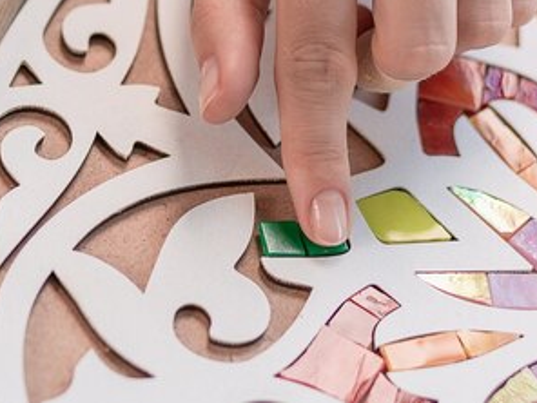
Is the spot at pixel [365, 186] at less than 1100 mm from the camera? Yes or no?
yes
Is the green glass tile at [401, 218] less than 200 mm from the camera? Yes or no?
no
How far off is the spot at pixel [42, 117] from whoever took this picture? Answer in a sentence.
I'd say 456 mm.
What distance separates the spot at pixel [441, 229] from the camera? Tell me briefly.
Close to 445 mm.
Could you estimate how far the spot at pixel [320, 155] is from the camera? Answer in a sentence.
It's 436 mm away.
What distance is there between the spot at pixel [441, 229] and the green glass tile at [401, 218]? Tell me briefly.
Estimated: 9 mm.
